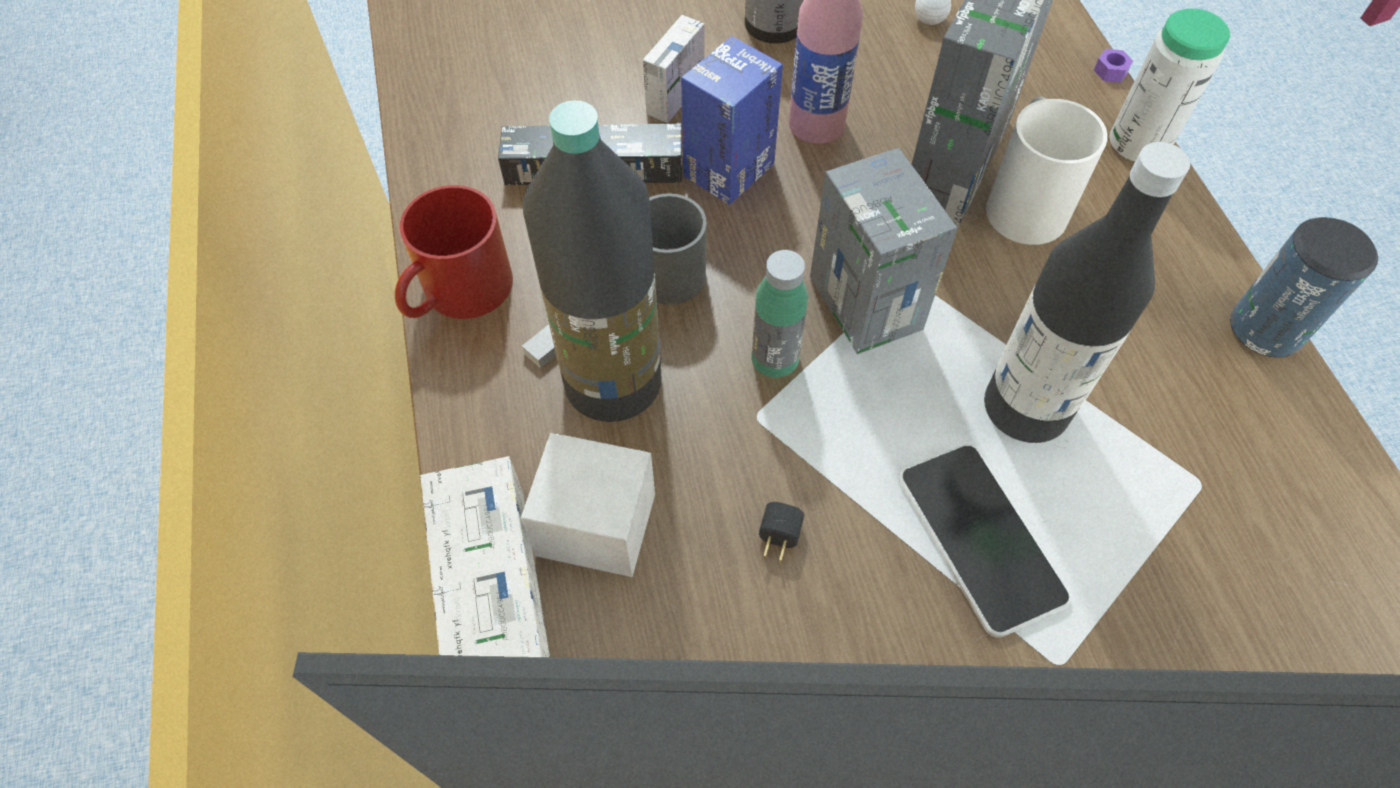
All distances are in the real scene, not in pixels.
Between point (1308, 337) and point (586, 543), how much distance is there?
652 mm

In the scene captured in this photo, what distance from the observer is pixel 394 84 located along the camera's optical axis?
108.0 cm

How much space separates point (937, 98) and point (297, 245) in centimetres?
64.8

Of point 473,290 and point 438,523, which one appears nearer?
point 438,523

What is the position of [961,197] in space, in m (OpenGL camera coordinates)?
(0.248, 0.186, -0.936)

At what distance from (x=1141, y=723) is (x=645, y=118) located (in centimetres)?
84.2

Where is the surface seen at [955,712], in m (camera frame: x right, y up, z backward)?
(0.088, -0.109, -0.339)

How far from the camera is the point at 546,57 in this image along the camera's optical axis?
110.1 centimetres

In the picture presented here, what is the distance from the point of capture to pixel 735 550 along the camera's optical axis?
80.0cm

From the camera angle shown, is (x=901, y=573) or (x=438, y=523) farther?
(x=901, y=573)

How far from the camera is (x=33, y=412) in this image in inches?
62.57

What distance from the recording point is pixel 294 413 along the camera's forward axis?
2.883 ft

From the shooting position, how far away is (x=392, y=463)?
4.138 feet

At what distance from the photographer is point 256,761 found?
632mm

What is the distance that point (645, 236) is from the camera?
2.267 feet

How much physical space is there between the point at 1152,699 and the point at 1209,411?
628 mm
